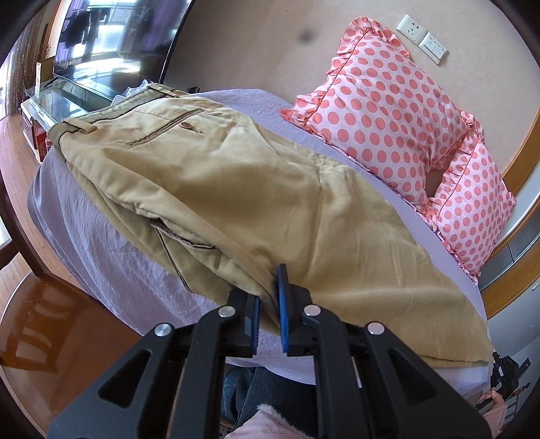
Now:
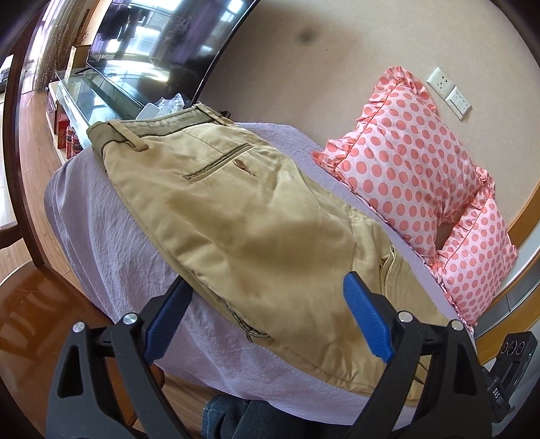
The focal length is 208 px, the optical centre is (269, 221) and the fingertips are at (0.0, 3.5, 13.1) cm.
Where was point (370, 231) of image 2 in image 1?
[341, 177]
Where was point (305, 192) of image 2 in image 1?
[259, 141]
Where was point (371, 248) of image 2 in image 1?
[342, 193]
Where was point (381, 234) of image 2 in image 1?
[356, 180]
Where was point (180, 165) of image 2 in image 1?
[125, 136]
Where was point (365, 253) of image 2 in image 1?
[333, 198]
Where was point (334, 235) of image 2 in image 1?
[293, 178]
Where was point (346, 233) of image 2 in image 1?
[308, 177]
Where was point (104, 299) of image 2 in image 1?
[91, 283]
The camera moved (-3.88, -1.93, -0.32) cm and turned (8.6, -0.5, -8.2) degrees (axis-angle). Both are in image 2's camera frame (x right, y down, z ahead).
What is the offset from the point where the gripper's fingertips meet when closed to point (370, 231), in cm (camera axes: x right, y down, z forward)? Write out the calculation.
Match in image 1: (341, 177)
Lens distortion: too large to triangulate
Depth by eye ≈ 27.1 cm
Right of the camera ≈ 14.4 cm
Down from the camera ≈ 1.5 cm
Offset = (right, down, depth) - fingertips = (14.4, 1.5, 27.1) - (0.0, 3.5, 13.1) = (14.4, -2.0, 14.0) cm
Between the fingers? no
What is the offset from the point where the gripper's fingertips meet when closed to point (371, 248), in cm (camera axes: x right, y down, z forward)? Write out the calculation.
Match in image 1: (342, 193)
Lens distortion: too large to triangulate
Depth by eye ≈ 23.7 cm
Right of the camera ≈ 12.8 cm
Down from the camera ≈ 3.4 cm
Offset = (right, down, depth) - fingertips = (12.8, 3.4, 23.7) - (0.0, 3.5, 13.1) = (12.8, -0.1, 10.6) cm
Between the fingers? no
